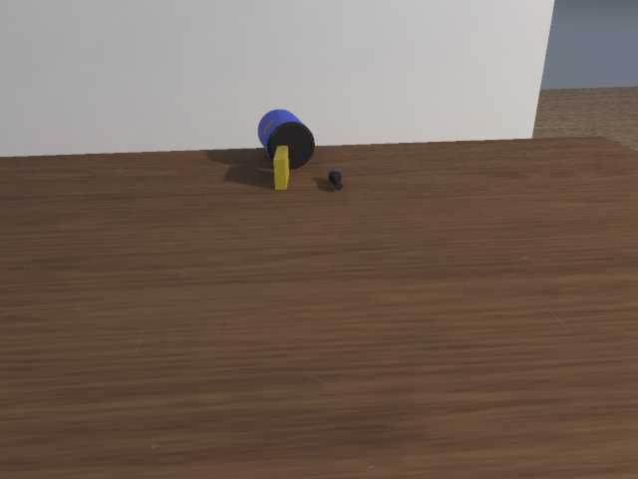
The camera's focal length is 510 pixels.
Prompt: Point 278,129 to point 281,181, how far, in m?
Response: 0.10 metres

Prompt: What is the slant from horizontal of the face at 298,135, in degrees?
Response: 90 degrees

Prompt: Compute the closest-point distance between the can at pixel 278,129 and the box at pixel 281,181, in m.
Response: 0.02 metres

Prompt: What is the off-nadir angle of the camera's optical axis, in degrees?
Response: 65 degrees

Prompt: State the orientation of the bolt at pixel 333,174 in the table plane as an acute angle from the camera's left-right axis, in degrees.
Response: 84 degrees

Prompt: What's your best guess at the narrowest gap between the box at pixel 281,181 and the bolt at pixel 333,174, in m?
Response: 0.06 metres

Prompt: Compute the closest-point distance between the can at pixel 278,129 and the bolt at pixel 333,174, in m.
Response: 0.07 metres

